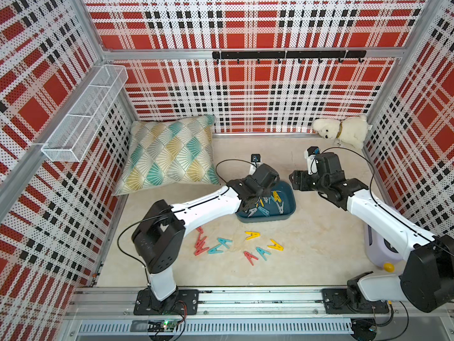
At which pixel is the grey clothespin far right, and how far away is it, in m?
(281, 208), 0.954 m
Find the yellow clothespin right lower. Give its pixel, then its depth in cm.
(275, 245), 86.9 cm
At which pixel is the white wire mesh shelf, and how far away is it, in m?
(70, 141), 0.701 m
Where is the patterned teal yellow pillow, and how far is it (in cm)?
(176, 151), 94.7 cm
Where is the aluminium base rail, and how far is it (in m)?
(89, 312), 0.741 m
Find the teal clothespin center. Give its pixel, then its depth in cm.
(263, 252), 85.1 cm
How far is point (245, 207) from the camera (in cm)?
63.1
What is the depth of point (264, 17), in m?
0.832
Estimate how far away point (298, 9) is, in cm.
81.1
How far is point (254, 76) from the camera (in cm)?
103.1
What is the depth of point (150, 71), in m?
0.997
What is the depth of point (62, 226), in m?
0.727
